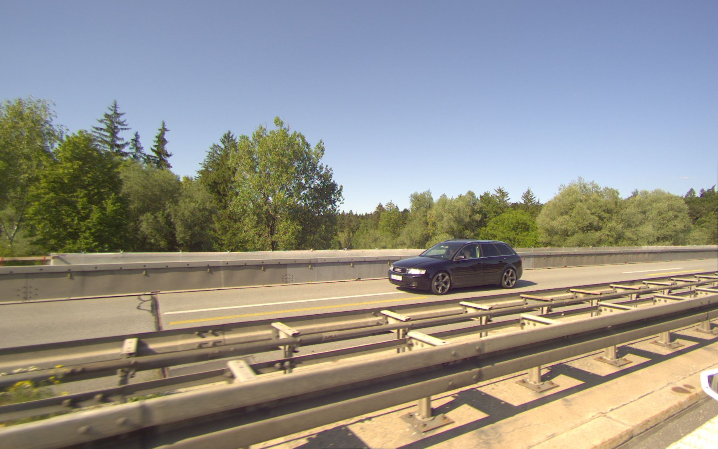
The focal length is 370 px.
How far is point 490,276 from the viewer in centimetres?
1086

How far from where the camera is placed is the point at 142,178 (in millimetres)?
29326

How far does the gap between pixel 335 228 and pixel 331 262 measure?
3708 cm

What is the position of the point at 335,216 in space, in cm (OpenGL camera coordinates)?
(-345, 140, -4772)

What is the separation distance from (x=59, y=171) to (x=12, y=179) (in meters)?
2.49

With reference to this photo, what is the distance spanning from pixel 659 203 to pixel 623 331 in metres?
61.8

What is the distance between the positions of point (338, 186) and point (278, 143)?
403 inches

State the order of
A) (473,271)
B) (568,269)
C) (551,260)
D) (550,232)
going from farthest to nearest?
(550,232) → (568,269) → (551,260) → (473,271)

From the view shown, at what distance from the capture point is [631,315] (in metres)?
3.72

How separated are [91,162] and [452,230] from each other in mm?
69862

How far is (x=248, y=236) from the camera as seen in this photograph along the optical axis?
68.2 ft

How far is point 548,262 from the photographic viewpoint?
40.4ft

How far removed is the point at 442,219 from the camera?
73.7 m

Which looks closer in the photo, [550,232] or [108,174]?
[108,174]

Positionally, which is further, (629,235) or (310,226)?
(629,235)

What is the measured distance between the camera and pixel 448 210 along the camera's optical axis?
247 feet

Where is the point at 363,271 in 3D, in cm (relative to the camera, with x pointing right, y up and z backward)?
(7, -145, -1258)

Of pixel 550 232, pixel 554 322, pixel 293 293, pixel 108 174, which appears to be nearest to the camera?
pixel 554 322

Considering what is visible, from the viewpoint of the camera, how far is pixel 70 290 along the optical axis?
8.53 metres

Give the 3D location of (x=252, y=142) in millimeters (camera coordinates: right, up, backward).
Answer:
(-14149, 10589, -47886)

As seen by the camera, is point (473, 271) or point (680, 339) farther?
point (473, 271)

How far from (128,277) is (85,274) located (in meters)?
0.86

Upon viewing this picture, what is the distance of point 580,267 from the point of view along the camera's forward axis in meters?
16.2
